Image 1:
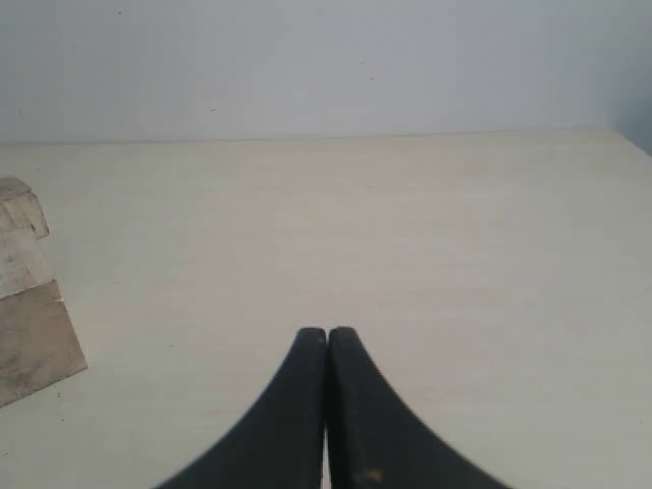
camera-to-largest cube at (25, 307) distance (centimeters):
30.1
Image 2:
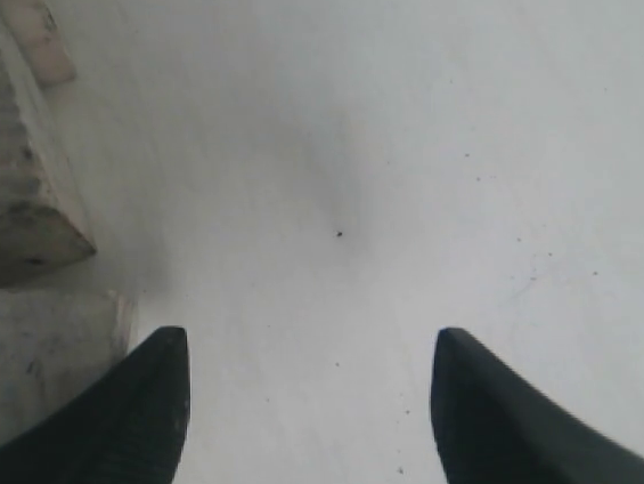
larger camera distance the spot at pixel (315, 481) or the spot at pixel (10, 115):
spot at pixel (315, 481)
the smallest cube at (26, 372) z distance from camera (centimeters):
9.9
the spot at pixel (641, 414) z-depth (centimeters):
16.6
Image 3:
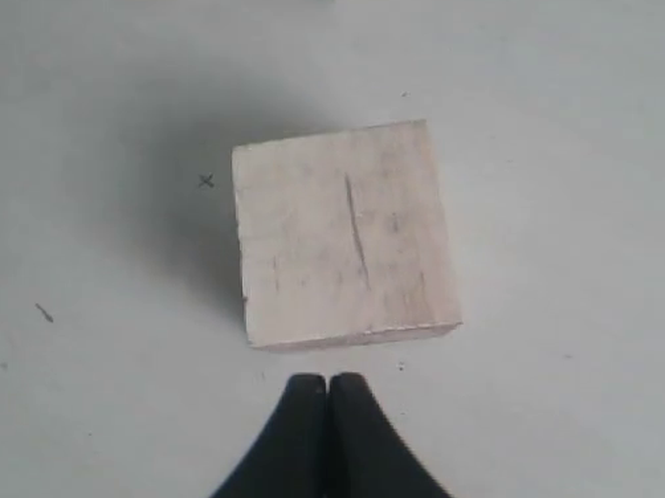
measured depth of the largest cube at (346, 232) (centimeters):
24.1
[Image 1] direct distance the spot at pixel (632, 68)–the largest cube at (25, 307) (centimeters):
68.6
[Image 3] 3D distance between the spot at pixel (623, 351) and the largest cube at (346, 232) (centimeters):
15.2
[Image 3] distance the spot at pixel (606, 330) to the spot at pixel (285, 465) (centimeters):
25.7
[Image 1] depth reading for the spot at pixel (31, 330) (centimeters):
30.8
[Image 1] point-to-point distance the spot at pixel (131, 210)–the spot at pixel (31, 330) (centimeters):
21.9
